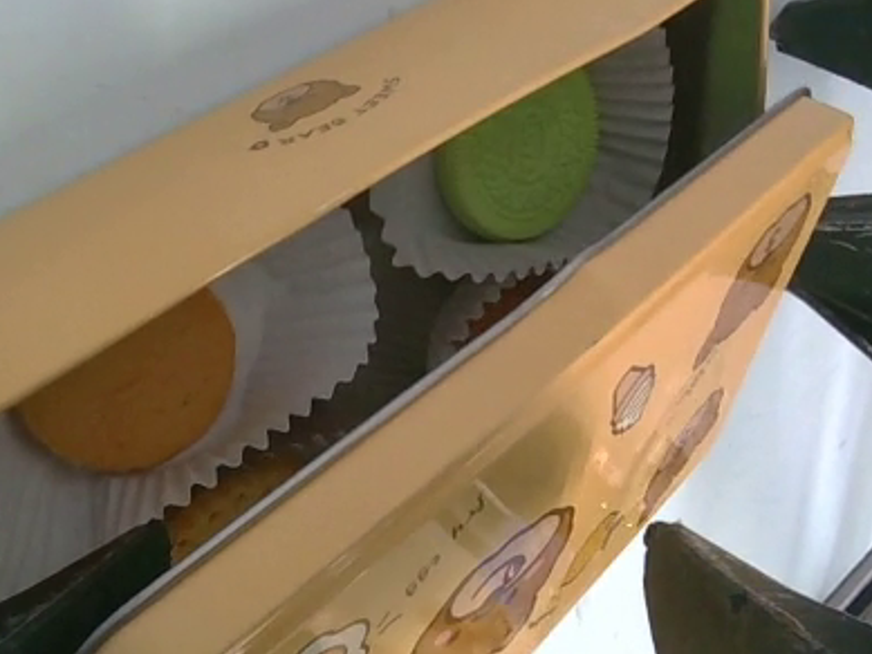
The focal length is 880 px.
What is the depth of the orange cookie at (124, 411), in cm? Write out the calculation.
True size ≈ 4.1 cm
Endpoints: (56, 454), (233, 345)
Apparent size = sqrt((233 - 56)^2 + (454 - 345)^2) = 208 px
Depth = focal length * true size / apparent size = 880 * 4.1 / 208 = 17.3 cm
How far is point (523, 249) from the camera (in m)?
0.219
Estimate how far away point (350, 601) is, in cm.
11.2
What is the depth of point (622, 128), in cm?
22.1
